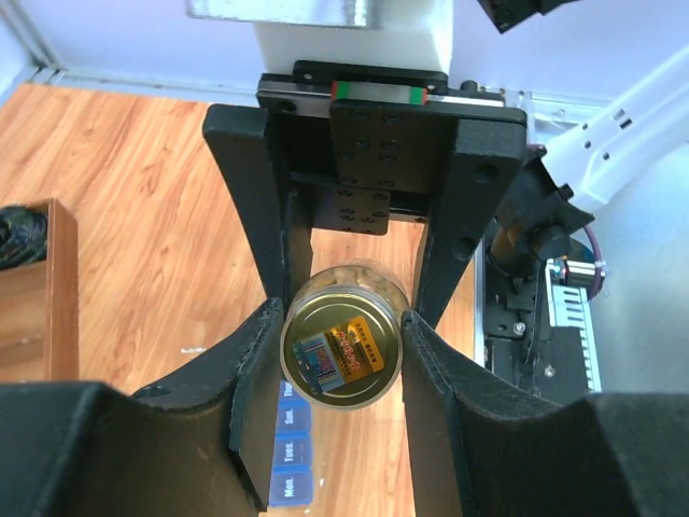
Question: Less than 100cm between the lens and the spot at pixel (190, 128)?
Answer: Yes.

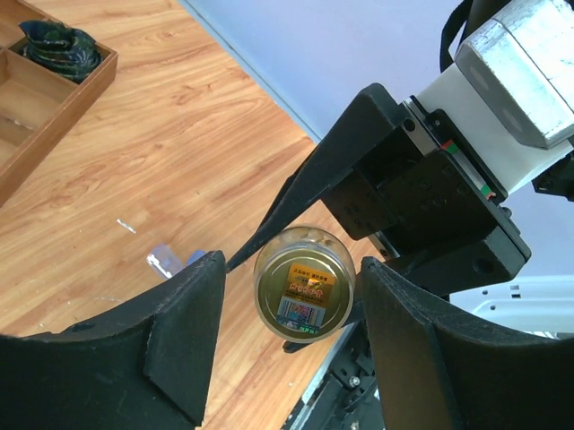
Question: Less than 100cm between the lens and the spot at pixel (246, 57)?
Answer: Yes.

